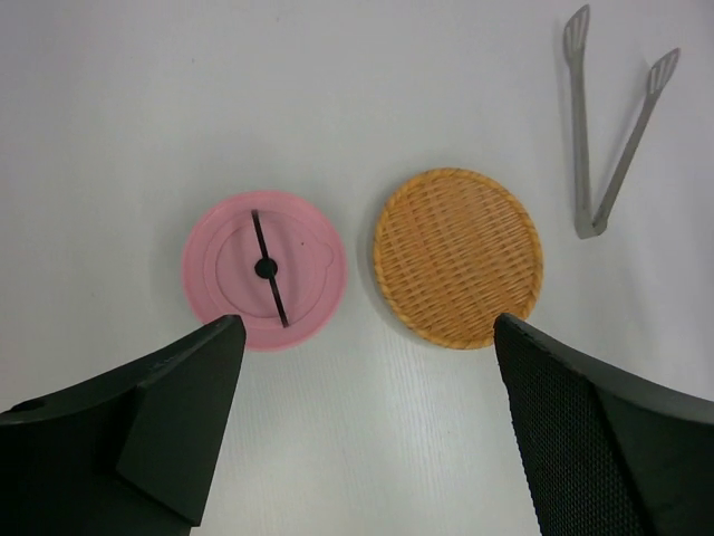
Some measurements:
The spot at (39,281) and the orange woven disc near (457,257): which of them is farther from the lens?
The orange woven disc near (457,257) sits farther back.

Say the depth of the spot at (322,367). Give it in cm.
Looks like 39.2 cm.

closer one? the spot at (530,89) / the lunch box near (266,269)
The closer one is the lunch box near (266,269).

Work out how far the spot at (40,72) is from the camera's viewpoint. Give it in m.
0.379 m, roughly.

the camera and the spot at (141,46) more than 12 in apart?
Yep

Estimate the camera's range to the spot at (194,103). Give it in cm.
Looks like 40.5 cm.

